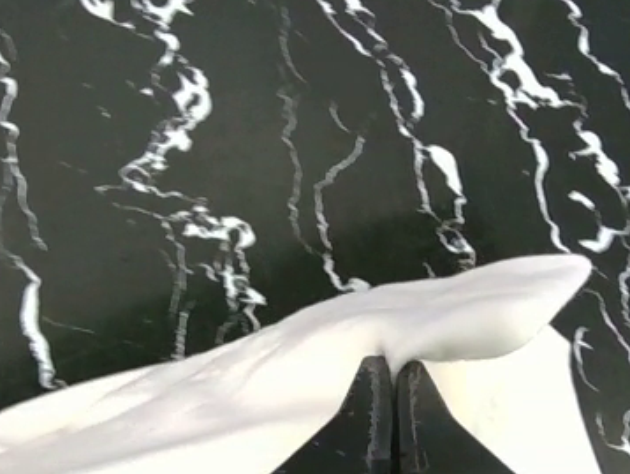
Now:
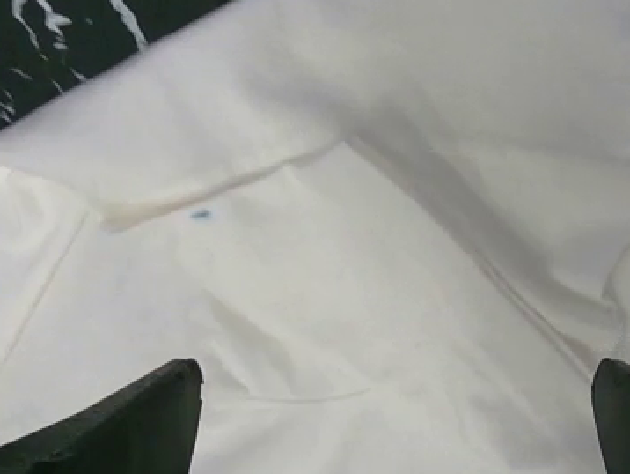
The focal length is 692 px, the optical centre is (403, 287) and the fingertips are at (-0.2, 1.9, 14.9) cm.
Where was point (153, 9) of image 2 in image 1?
[72, 347]
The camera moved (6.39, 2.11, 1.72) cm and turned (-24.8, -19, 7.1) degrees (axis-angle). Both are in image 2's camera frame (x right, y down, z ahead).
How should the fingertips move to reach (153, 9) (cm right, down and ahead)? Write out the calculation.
Same point in image 1: (72, 347)
Lens distortion: small
Without the rotation = (72, 347) rotated by (24.8, 19, -7.1) degrees = (308, 70)
Disparity in x = 308 - 153 = 155 px
Pixels from centre = 308 - 403 = -95 px
Depth = (focal length × move right - pixels from centre × move ahead) / disparity = (692 × 6.39 - (-95) × 1.72) / 155 = (4421.88 - (-163.4)) / 155 = 4585.28 / 155 = 29.6 cm
Right of the camera ≈ -10.7 cm
Down from the camera ≈ -12.0 cm
Offset = (right, down, depth) - fingertips = (-10.7, -12.0, 29.6) - (-0.2, 1.9, 14.9) = (-10.5, -13.9, 14.7) cm
Would closing now pinch that exact spot? no
